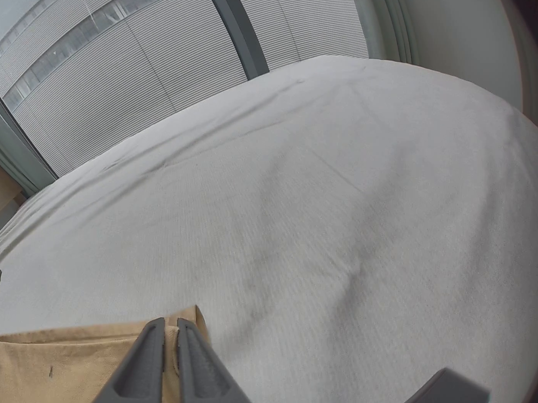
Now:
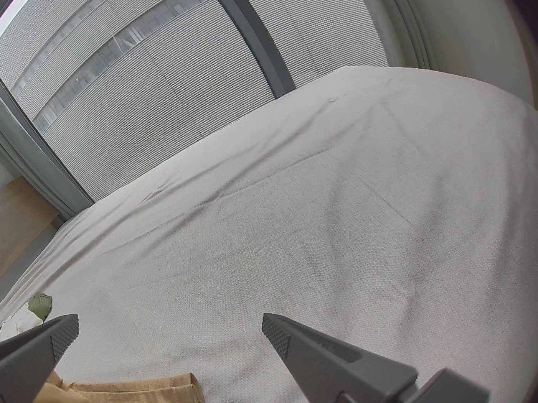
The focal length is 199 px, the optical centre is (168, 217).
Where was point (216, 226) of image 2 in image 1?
[154, 194]
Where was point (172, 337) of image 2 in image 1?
[87, 304]
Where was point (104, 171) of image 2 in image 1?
[69, 146]
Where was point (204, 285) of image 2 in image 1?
[127, 252]
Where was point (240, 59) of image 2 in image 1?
[216, 39]
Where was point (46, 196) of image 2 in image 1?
[10, 171]
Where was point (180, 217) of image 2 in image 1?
[125, 187]
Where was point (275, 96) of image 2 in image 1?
[247, 78]
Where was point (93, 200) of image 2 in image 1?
[57, 176]
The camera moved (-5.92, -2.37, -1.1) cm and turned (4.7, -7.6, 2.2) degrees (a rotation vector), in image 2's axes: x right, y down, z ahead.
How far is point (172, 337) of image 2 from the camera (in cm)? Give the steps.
Match in image 1: (87, 304)
Lens distortion: too large to triangulate
Depth ≈ 19.8 cm
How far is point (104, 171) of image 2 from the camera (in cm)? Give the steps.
Match in image 1: (69, 146)
Lens distortion: too large to triangulate
Depth ≈ 125.3 cm
